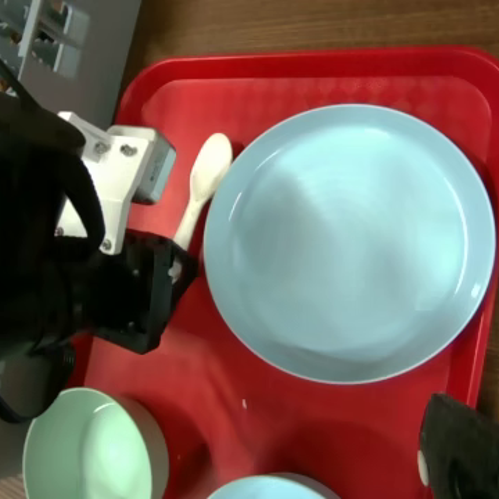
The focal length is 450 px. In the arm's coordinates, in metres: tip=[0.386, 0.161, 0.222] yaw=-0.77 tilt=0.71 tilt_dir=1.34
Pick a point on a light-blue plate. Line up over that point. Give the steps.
Light-blue plate: pixel (349, 244)
Where the gripper would land: (343, 353)
Gap right in the image: about 0.007 m
Gap up in the image: about 0.072 m
Image right, in the arm's axes = (cos(yaw), sin(yaw)) = (cos(-0.77), sin(-0.77)) = (0.718, -0.696)
Image up, in the arm's axes = (-sin(yaw), cos(yaw)) = (0.696, 0.718)
Move = gap right * image right + gap up * image up = 0.007 * (0.718, -0.696) + 0.072 * (0.696, 0.718) = (0.055, 0.047) m
Goal = tip + move = (0.386, 0.161) + (0.055, 0.047) = (0.441, 0.208) m
Length of the move = sqrt(0.055^2 + 0.047^2) = 0.072 m
Lined up before the move (within 0.02 m)? 0.072 >= 0.02, so no
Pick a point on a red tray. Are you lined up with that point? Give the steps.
Red tray: pixel (251, 420)
Where the gripper would land: (343, 353)
Gap right in the image: about -0.067 m
Gap up in the image: about -0.049 m
Image right, in the arm's axes = (cos(yaw), sin(yaw)) = (cos(-0.77), sin(-0.77)) = (0.718, -0.696)
Image up, in the arm's axes = (-sin(yaw), cos(yaw)) = (0.696, 0.718)
Move = gap right * image right + gap up * image up = -0.067 * (0.718, -0.696) + (-0.049) * (0.696, 0.718) = (-0.082, 0.011) m
Goal = tip + move = (0.386, 0.161) + (-0.082, 0.011) = (0.304, 0.172) m
Length of the move = sqrt((-0.082)^2 + 0.011^2) = 0.083 m
Lined up (within 0.02 m)? 0.083 >= 0.02, so no
